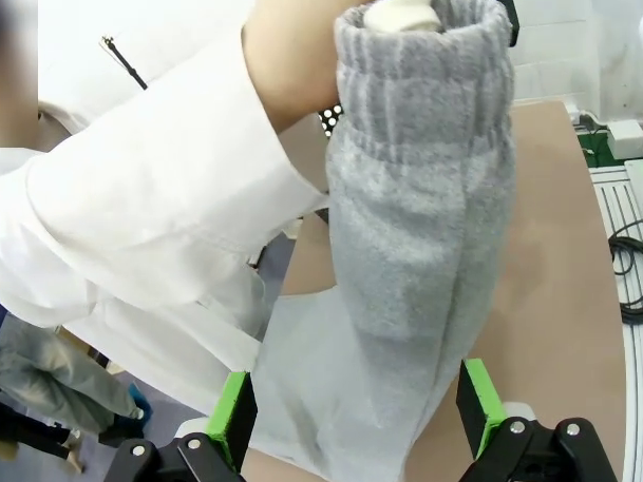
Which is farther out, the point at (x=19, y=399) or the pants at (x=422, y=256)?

point at (x=19, y=399)

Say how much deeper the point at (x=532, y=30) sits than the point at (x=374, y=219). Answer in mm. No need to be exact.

1223

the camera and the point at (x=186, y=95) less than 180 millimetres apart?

Yes

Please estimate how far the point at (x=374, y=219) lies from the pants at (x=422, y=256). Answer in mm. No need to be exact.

21

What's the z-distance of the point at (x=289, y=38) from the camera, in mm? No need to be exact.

122

